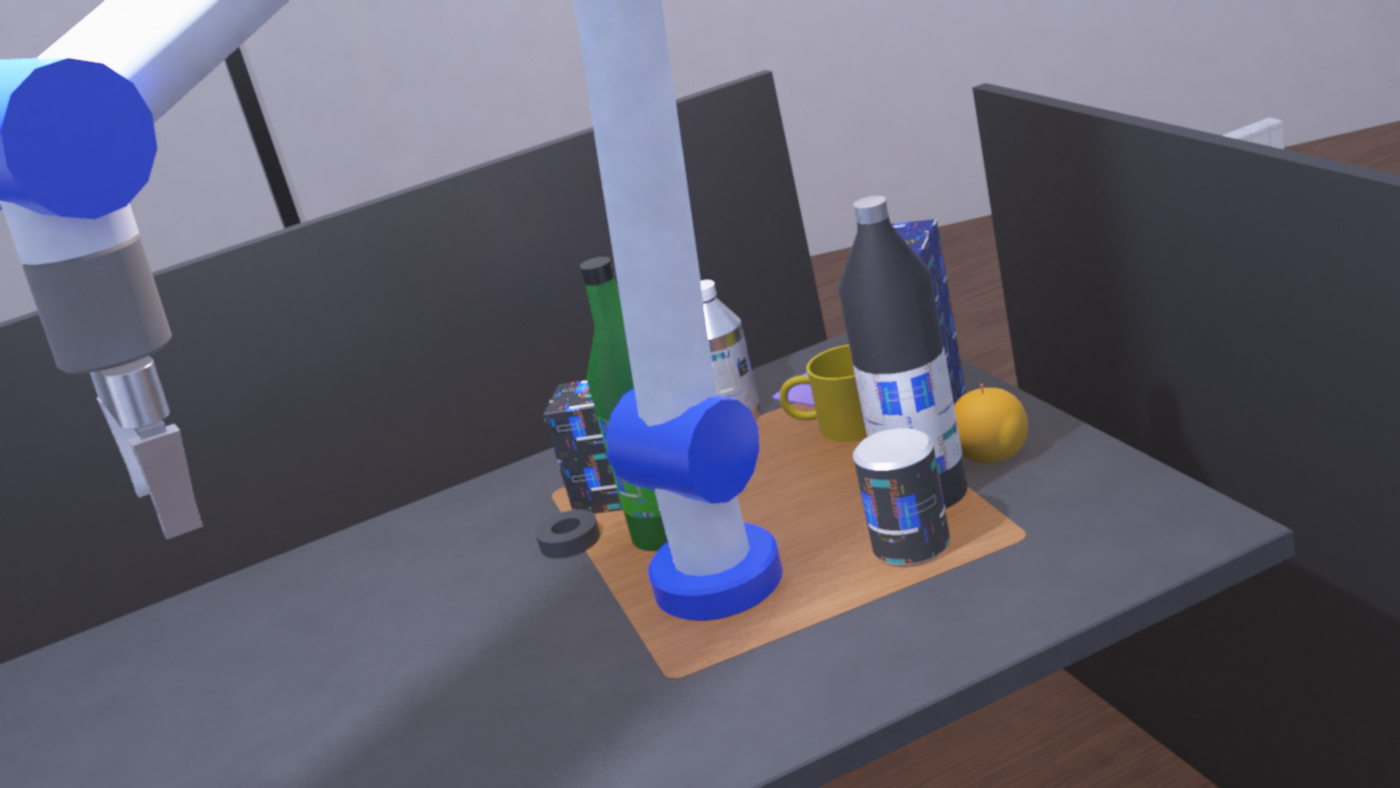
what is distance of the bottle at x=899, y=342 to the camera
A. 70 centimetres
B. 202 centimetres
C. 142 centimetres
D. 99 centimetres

C

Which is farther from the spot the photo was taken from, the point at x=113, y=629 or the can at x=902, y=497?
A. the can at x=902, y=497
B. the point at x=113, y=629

B

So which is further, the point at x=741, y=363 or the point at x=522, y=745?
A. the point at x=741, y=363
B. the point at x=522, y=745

A

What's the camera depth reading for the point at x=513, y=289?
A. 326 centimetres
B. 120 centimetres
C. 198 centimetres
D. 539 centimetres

C

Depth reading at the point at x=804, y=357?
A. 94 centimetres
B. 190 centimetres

B

